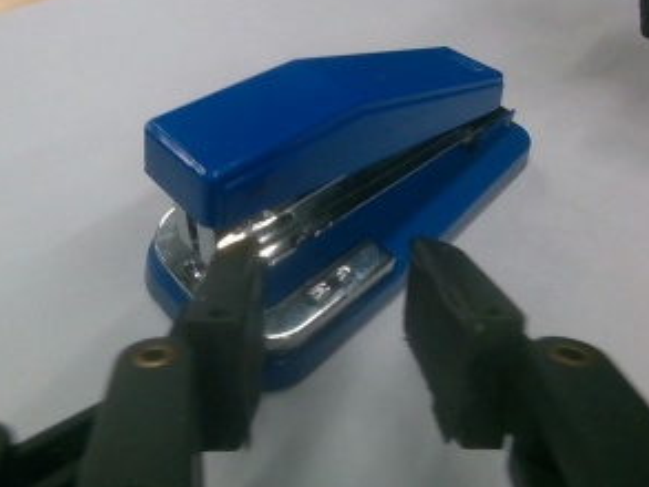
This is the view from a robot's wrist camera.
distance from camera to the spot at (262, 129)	93 millimeters
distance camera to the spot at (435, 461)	111 millimeters
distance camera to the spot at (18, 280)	131 millimeters
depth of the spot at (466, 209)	152 millimeters
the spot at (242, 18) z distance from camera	233 millimeters
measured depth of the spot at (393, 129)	115 millimeters
